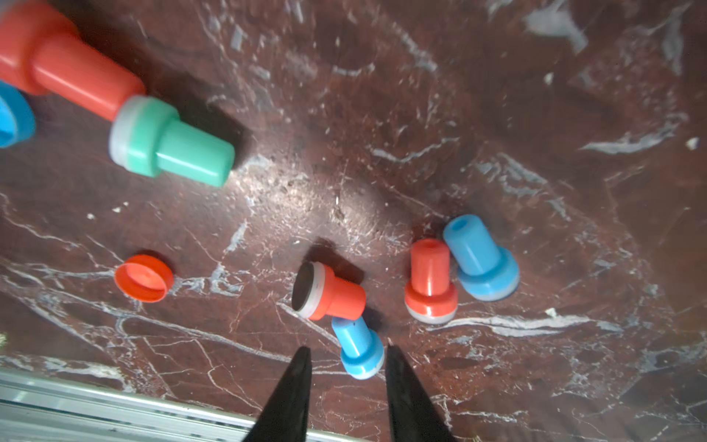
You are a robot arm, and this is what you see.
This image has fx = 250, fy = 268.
Input: Please say distance from gripper finger tip until the blue cap at pixel (362, 346).
(A) 5.1 cm
(B) 3.0 cm
Output: (A) 5.1 cm
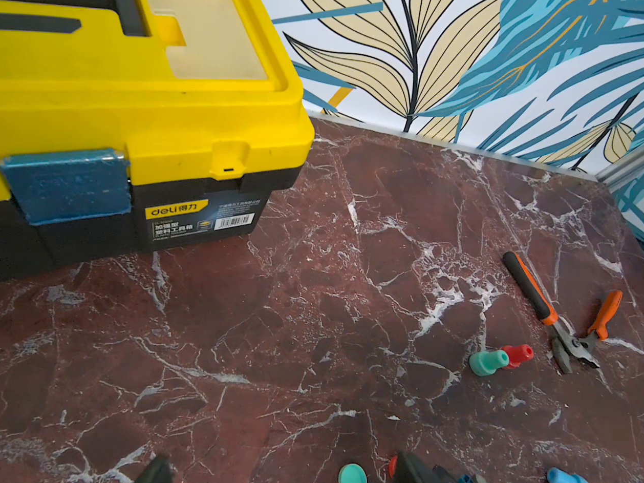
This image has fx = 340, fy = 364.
Input: Please say distance from gripper finger tip until the green cap at pixel (351, 474).
(A) 27.4 cm
(B) 39.8 cm
(C) 18.9 cm
Output: (A) 27.4 cm
